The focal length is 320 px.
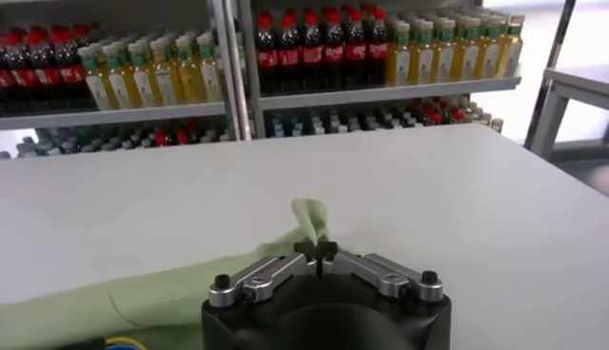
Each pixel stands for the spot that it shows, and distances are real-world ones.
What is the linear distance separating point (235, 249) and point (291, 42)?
84.0 centimetres

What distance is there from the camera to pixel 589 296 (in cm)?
24.2

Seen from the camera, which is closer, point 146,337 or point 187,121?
point 146,337

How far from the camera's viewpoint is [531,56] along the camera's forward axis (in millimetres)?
1500

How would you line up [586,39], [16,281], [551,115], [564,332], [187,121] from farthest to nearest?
[586,39]
[187,121]
[551,115]
[16,281]
[564,332]

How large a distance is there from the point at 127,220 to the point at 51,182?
0.192 meters

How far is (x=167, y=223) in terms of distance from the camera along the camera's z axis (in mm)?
351

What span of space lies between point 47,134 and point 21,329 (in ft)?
4.391

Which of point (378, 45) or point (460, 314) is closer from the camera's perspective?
point (460, 314)

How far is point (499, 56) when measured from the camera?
3.372ft

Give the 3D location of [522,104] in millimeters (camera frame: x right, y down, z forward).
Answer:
(1097, -382, 1599)

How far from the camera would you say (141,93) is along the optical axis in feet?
3.344

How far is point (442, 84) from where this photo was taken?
1.042 meters

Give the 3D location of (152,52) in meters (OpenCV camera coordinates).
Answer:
(-0.489, -0.396, 0.985)

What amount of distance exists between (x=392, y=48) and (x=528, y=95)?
40.20 inches

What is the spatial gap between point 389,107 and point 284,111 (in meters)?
0.438

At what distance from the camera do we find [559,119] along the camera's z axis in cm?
92.8

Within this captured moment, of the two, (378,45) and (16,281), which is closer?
(16,281)

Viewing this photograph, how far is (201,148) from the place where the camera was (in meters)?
0.522

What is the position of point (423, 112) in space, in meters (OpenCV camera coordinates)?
(0.441, -0.252, 1.199)

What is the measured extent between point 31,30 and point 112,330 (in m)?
1.232

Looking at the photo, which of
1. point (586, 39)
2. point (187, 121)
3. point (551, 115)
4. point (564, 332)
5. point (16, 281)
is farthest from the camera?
point (586, 39)

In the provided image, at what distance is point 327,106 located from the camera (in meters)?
1.283
